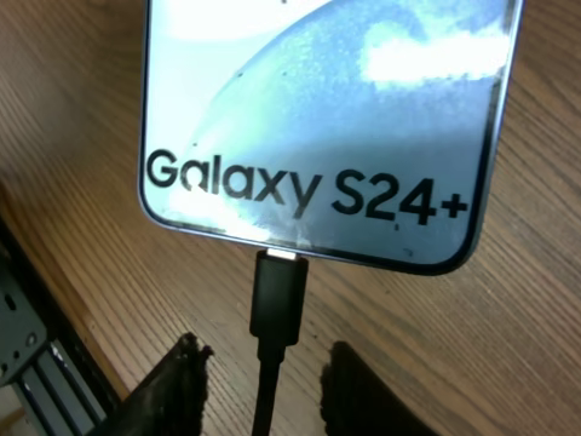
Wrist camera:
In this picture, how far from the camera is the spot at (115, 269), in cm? The spot at (115, 269) has a depth from the camera of 30.7 cm.
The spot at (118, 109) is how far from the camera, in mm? The distance from the camera to the spot at (118, 109) is 318 mm.
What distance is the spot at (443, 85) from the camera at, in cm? The distance from the camera to the spot at (443, 85) is 7.3 cm.
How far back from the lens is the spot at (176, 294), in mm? The spot at (176, 294) has a depth from the camera of 292 mm.
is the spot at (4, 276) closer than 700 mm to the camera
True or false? True
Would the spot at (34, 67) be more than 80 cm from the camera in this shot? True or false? False
